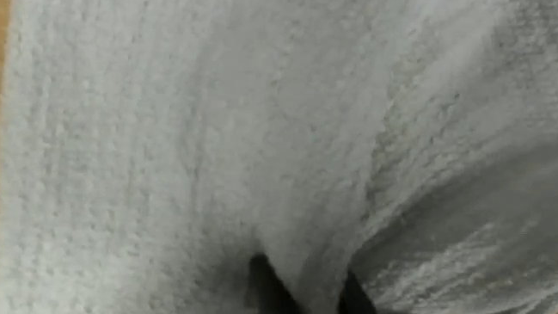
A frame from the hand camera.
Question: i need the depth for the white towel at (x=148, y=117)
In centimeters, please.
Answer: 15.8

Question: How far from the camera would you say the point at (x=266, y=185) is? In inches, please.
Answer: 6.1

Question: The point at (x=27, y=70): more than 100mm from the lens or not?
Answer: Yep.

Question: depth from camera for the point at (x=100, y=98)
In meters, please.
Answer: 0.154

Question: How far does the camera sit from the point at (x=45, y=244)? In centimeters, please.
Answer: 16.0

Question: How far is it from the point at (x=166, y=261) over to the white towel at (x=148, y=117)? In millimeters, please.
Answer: 38

